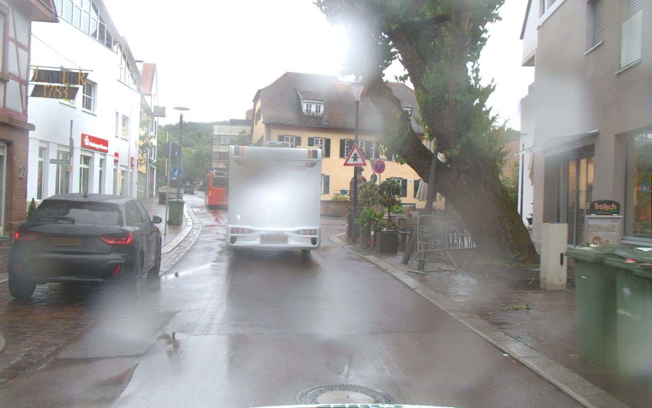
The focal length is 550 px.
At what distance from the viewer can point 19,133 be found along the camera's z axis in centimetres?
1328

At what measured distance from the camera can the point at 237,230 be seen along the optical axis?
12490mm

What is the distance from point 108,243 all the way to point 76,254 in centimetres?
43

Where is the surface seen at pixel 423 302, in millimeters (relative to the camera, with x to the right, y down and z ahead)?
(1394, 1465, 8256)

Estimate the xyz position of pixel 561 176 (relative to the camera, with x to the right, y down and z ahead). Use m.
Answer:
(7.53, -0.74, 17.96)

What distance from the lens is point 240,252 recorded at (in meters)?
12.5

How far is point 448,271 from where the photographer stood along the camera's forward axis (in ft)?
37.1

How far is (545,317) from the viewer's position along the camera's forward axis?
7.31m

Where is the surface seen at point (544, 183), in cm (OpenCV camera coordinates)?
(706, -55, 1817)

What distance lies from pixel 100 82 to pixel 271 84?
2339 cm

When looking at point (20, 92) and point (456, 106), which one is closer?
point (456, 106)

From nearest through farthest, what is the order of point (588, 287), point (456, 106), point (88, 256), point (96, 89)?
1. point (588, 287)
2. point (88, 256)
3. point (456, 106)
4. point (96, 89)

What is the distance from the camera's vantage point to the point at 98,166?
29535 mm

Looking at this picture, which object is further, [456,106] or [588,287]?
[456,106]

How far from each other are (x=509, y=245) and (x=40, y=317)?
8.67 metres

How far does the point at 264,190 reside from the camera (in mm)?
12640

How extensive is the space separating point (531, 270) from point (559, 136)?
25.7ft

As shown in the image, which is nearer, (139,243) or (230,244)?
(139,243)

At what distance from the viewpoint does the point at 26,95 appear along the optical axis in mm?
13514

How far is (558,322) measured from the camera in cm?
694

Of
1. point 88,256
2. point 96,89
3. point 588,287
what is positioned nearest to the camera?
point 588,287

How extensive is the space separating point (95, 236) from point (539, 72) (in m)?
16.2

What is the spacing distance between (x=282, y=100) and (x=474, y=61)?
40.9 meters
